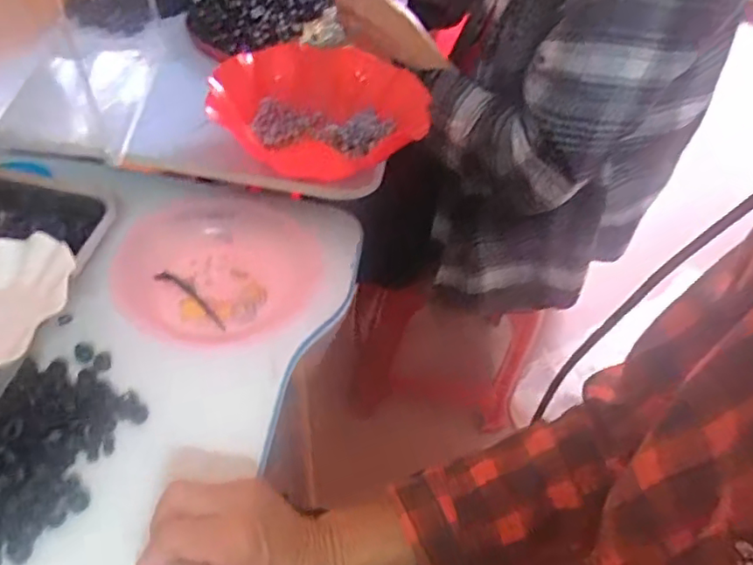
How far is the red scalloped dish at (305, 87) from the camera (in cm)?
64.5
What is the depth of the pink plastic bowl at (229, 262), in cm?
60.2
